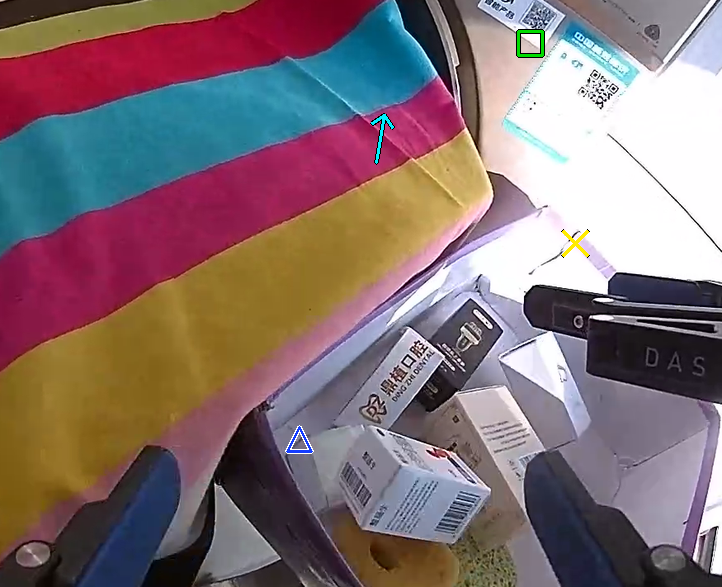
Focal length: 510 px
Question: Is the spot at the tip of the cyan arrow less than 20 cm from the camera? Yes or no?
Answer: No

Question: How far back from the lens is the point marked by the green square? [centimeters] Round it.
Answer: 34

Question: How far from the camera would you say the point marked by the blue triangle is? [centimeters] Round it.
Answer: 28

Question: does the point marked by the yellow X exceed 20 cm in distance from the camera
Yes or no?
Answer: Yes

